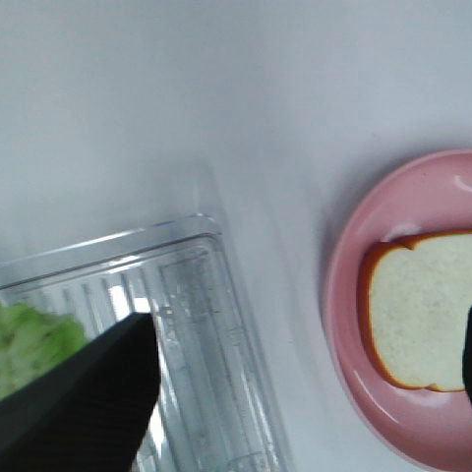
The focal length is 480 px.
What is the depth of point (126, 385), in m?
0.10
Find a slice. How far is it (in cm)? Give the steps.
Pixel: (421, 282)
Edges: (446, 233), (463, 387)
Size in pixels = √((463 - 446)² + (387 - 233)²) = 155 px
Actual size ≈ 10.1 cm
Depth = focal length · actual size / size in pixels = 480 · 10.1 / 155 = 31.3 cm
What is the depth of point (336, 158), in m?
0.33
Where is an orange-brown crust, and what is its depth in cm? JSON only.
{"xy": [377, 250], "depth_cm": 32.2}
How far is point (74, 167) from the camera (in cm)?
29.3
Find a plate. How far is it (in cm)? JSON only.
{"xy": [462, 189], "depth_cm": 34.4}
